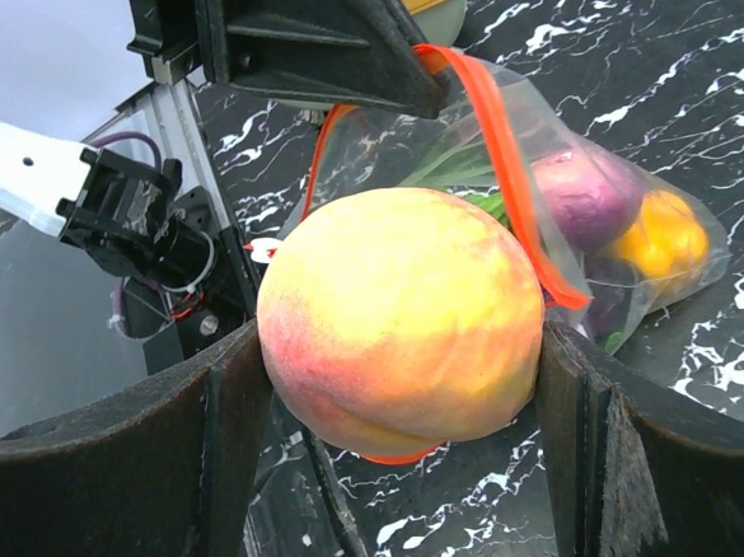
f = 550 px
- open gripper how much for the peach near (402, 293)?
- I'd estimate 6.5 cm.
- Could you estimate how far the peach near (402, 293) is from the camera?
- Roughly 11.2 cm.
